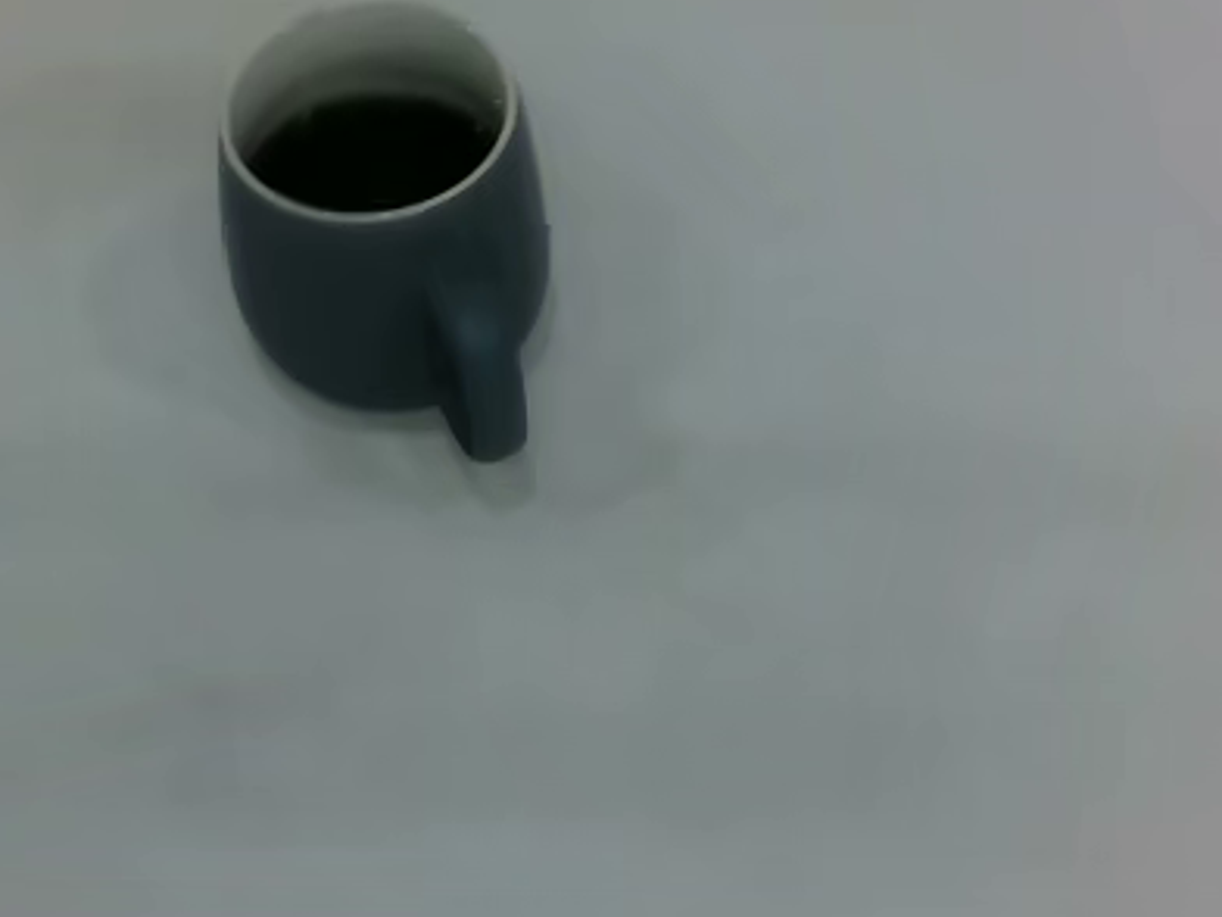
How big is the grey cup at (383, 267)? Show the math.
Real size: about 11.7 cm
Opposite edges: (383, 4), (383, 410)
Size in pixels = 410 - 4 = 406 px
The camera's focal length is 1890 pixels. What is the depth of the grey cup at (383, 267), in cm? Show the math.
Depth = focal length * real size / size in pixels = 1890 * 11.7 / 406 = 54.5 cm
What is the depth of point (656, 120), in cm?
62.3
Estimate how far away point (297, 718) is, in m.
0.523
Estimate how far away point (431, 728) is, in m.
0.520
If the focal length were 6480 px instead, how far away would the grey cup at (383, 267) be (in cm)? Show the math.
Depth = focal length * real size / size in pixels = 6480 * 11.7 / 406 = 186.7 cm
